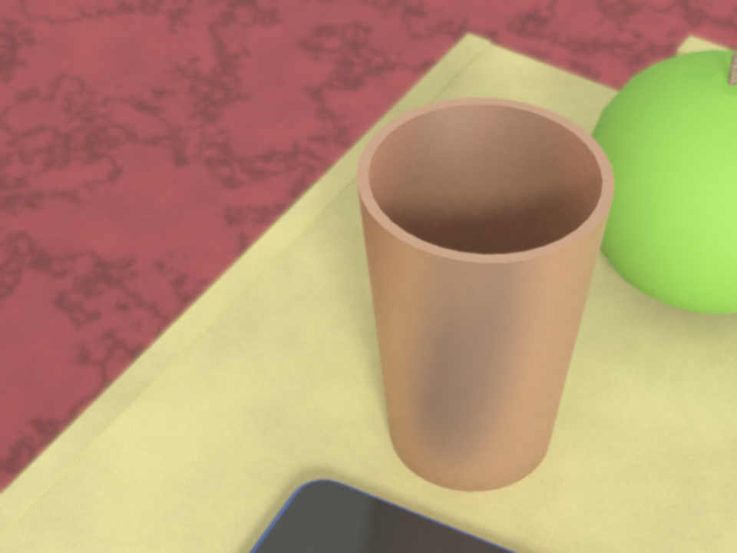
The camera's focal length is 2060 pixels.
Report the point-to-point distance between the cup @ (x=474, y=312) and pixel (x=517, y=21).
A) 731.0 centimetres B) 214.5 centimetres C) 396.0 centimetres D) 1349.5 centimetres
B)
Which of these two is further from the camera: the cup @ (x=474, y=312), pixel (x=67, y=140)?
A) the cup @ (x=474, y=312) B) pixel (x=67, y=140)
B)
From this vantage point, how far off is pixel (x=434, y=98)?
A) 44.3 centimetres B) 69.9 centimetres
B)
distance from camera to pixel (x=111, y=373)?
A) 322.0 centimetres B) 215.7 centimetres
B)
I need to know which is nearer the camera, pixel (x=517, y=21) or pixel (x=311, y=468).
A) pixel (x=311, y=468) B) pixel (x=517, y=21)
A)
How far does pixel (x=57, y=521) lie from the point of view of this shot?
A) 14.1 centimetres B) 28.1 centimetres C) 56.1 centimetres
C)
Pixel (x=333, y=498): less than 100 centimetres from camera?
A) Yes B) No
A)
